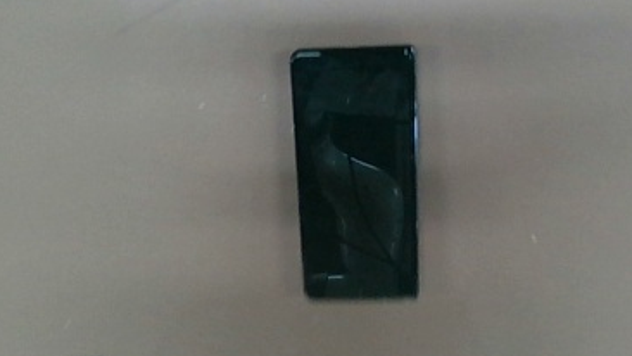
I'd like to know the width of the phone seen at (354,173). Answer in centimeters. Approximately 7.0cm
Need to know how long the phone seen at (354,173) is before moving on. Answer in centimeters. Approximately 15.6cm
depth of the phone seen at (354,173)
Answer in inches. Approximately 15.5in
